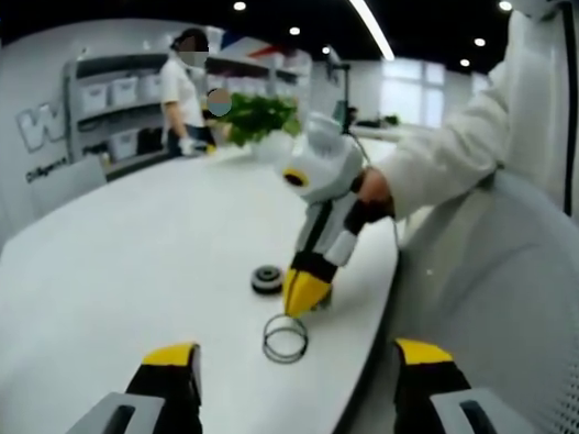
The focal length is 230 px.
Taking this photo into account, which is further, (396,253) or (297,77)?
(297,77)

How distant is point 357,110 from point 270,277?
522.1cm

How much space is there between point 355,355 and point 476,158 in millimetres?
279

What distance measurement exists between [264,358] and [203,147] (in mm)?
1230

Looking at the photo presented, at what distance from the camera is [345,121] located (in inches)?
82.87

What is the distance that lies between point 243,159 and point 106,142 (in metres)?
2.08

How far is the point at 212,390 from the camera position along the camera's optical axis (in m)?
0.16

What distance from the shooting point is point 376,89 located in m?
4.42

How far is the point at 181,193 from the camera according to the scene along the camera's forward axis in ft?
2.07

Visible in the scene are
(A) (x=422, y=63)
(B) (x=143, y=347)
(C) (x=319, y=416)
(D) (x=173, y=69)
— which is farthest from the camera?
(A) (x=422, y=63)

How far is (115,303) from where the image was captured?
242mm

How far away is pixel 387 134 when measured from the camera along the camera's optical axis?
2.99m

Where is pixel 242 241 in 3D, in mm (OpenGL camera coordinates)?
(-80, -40, -390)

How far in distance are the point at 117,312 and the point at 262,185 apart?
0.51 m

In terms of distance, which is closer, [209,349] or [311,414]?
[311,414]

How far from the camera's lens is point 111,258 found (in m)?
0.34

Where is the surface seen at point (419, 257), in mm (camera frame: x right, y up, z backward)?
(195, -58, -309)

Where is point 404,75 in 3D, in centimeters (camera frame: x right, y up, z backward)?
(249.1, 317.1, -399.0)

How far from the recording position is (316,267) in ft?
0.69

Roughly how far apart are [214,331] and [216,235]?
0.700ft

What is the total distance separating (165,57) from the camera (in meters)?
1.75

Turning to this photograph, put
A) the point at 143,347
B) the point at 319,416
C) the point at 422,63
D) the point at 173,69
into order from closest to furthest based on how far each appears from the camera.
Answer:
the point at 319,416
the point at 143,347
the point at 173,69
the point at 422,63

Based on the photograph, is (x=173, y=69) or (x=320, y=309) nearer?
(x=320, y=309)
